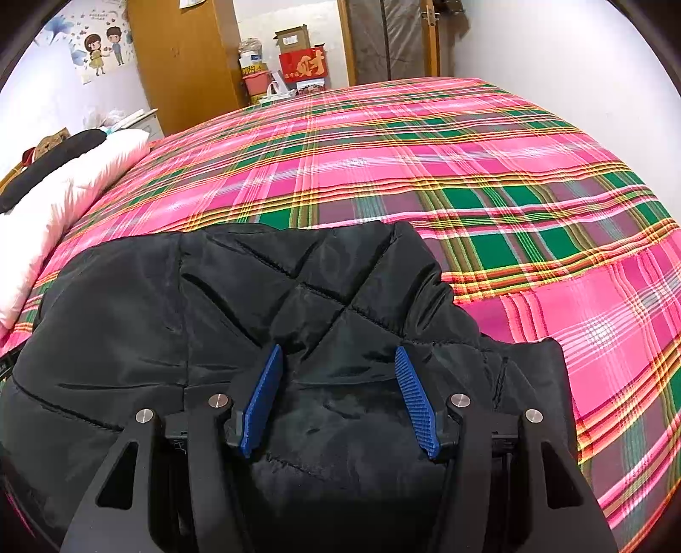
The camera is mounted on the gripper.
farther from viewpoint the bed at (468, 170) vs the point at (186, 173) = point at (186, 173)
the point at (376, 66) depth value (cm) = 189.4
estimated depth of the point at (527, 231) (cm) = 18.7
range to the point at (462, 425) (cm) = 6.0
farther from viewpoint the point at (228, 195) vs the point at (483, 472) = point at (228, 195)
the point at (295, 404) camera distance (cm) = 10.0
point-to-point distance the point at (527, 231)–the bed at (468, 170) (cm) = 11.5
